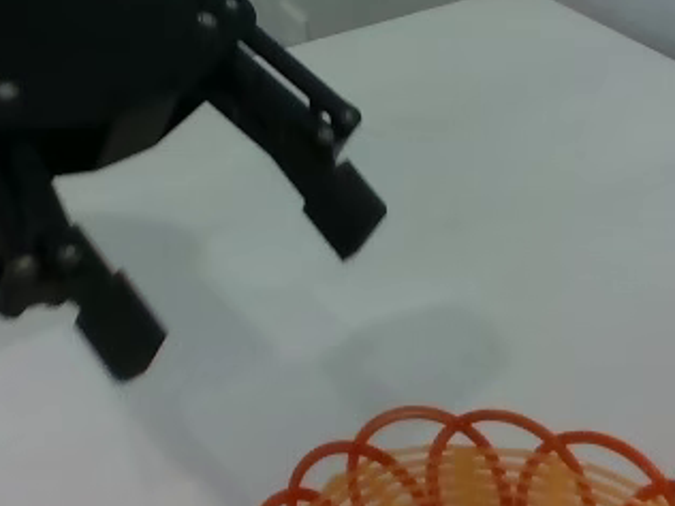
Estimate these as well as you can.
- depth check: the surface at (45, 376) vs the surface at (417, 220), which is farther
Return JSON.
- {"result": "surface at (417, 220)"}
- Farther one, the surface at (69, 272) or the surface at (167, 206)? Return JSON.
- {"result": "surface at (167, 206)"}
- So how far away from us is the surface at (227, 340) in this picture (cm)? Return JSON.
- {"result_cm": 52.1}
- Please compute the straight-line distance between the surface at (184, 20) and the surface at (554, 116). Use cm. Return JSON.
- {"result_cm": 39.2}
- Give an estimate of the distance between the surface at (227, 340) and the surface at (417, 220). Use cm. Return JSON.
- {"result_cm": 11.6}
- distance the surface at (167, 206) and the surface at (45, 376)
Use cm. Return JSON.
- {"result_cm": 13.2}
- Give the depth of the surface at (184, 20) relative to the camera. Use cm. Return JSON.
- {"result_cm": 30.5}
